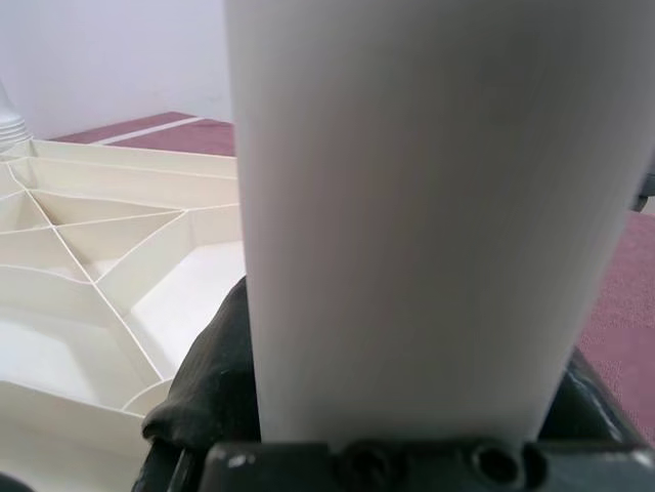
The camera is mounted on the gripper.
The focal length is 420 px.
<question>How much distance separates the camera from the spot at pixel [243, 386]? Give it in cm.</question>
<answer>Approx. 6.8 centimeters</answer>
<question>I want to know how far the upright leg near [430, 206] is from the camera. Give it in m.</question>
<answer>Approx. 0.051 meters</answer>
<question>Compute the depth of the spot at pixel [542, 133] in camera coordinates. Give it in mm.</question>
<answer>Approx. 47 millimeters</answer>
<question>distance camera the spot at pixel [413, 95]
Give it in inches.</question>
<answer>Approx. 1.8 inches</answer>
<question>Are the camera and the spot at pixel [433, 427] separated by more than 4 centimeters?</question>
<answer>Yes</answer>
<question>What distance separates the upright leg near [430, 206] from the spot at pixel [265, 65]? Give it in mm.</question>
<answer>Approx. 27 millimeters</answer>
